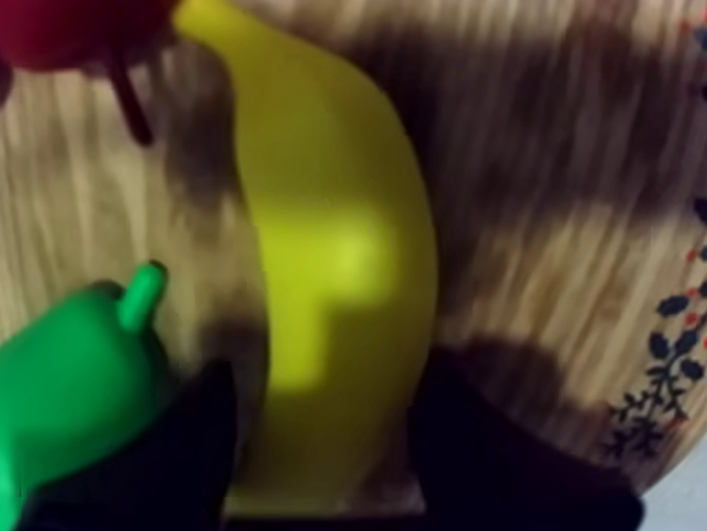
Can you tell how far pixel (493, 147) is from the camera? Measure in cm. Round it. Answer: 13 centimetres
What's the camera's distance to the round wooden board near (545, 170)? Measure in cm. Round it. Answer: 12 centimetres
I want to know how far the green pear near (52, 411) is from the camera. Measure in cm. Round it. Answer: 12 centimetres
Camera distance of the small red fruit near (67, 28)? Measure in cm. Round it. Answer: 10 centimetres
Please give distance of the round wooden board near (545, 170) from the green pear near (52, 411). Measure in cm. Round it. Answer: 14 centimetres
